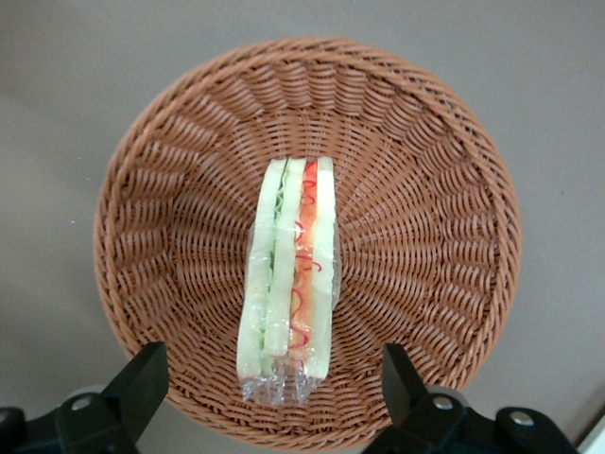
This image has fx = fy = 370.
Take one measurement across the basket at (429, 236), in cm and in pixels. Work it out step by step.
Real size ~ 29.0 cm
Edges: (122, 346), (490, 137)
Apparent size = sqrt((490 - 122)**2 + (346 - 137)**2) = 423 px
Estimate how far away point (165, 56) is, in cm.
27.9
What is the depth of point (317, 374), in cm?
18.7
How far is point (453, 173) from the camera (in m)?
0.258
